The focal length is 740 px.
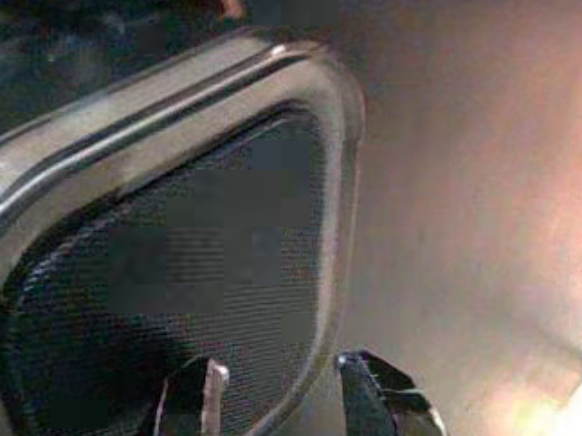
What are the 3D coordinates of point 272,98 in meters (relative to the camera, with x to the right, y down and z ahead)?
(-0.003, -0.016, 0.102)

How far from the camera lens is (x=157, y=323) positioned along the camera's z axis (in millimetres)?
99

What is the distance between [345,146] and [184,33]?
33 mm

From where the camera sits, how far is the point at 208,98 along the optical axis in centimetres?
9.4

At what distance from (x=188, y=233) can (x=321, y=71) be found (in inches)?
1.23

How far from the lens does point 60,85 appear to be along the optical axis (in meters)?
0.088

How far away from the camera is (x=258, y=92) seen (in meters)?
0.100

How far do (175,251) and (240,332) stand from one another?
0.026 m

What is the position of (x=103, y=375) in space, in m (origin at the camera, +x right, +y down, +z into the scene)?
(-0.024, 0.020, 0.093)

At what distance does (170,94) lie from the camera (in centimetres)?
9.1

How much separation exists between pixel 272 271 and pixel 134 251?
0.033 meters

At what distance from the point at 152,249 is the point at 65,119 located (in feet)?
0.065

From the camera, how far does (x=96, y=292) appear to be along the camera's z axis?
0.087 meters

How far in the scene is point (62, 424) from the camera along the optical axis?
90mm

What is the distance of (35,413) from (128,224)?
2.5 centimetres

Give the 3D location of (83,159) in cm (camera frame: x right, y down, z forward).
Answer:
(-2.3, -0.6, 8.0)

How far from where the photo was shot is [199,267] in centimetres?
10.2

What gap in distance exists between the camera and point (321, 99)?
11.1 cm
